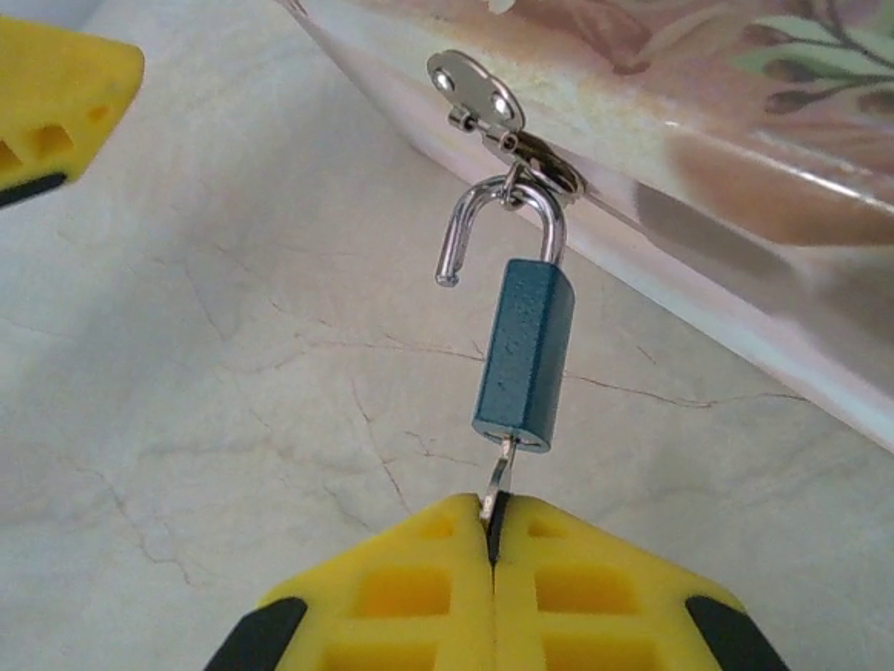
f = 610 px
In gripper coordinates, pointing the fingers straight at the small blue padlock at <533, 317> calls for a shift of 0.6 cm right and 3.2 cm up.
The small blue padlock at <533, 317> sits 3.4 cm from the gripper's fingertips.
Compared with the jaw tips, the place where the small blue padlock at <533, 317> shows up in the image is higher.
